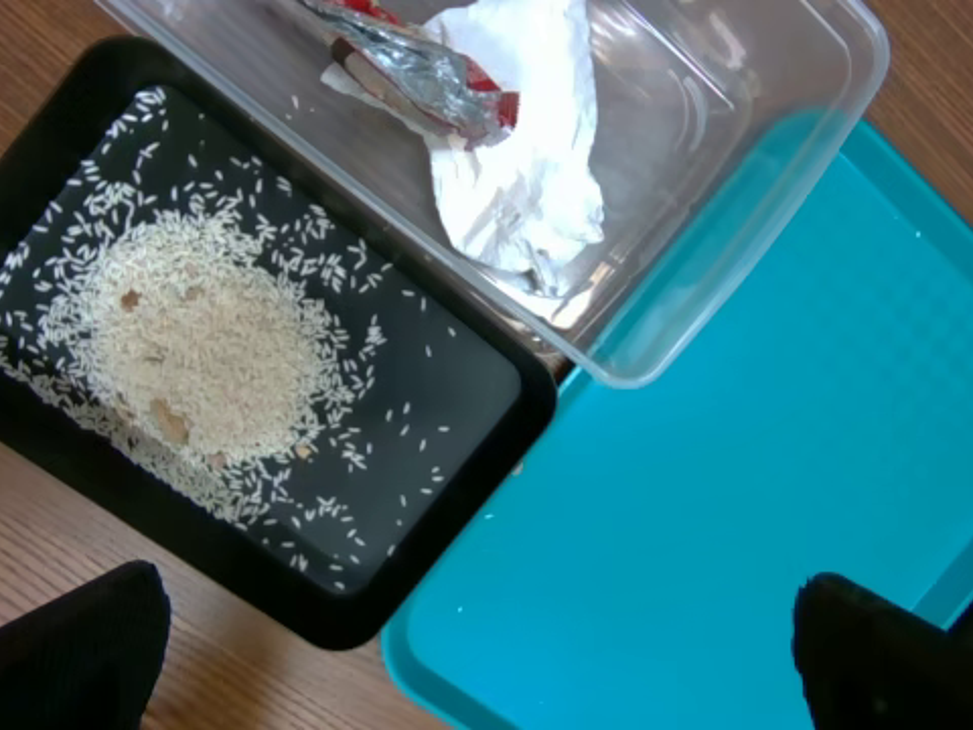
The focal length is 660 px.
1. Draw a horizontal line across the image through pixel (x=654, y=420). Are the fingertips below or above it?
Below.
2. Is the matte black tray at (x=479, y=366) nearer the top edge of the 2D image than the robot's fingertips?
Yes.
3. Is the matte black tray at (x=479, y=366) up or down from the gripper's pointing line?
Down.
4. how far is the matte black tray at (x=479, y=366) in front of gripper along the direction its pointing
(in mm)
257 mm forward.
